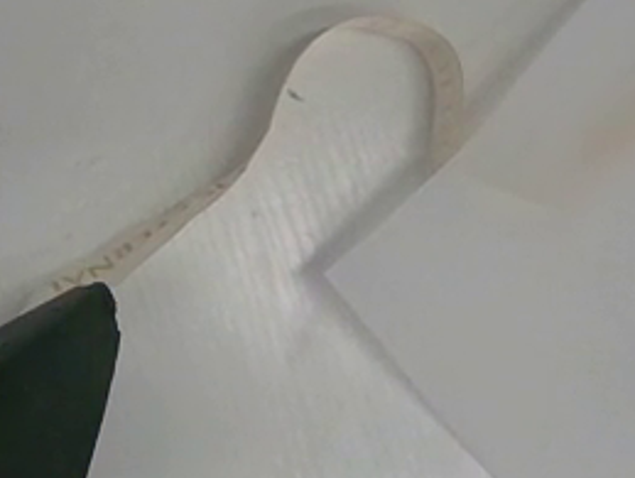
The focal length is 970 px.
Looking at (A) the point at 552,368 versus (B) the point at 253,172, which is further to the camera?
(A) the point at 552,368

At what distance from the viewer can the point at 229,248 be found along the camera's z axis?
0.381 meters

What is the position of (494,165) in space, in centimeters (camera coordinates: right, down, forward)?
(7.7, -3.2, 41.3)

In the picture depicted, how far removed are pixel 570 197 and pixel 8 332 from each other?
0.335m

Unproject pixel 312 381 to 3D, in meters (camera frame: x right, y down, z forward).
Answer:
(-0.001, 0.057, 0.390)

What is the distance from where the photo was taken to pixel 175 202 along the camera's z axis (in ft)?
1.232

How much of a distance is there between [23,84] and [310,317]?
0.140 m

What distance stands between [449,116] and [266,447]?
15.6 cm

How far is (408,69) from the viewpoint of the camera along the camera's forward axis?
0.403 metres

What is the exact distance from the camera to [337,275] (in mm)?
393

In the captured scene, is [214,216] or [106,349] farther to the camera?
[214,216]

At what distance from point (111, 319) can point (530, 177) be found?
28.3 centimetres

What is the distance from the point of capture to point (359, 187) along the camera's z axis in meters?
0.396

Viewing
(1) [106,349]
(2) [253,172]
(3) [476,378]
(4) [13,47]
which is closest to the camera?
(1) [106,349]

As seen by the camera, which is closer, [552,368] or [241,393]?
[241,393]

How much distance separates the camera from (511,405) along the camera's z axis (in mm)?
415

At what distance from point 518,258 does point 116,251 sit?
16.9cm

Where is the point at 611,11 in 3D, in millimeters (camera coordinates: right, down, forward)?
(136, -105, 431)

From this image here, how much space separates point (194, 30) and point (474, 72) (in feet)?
0.396

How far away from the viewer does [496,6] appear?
1.363 feet

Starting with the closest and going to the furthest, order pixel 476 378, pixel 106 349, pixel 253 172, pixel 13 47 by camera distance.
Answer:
pixel 106 349 → pixel 13 47 → pixel 253 172 → pixel 476 378

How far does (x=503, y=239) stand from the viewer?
41.4 cm

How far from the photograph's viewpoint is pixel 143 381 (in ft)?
1.220
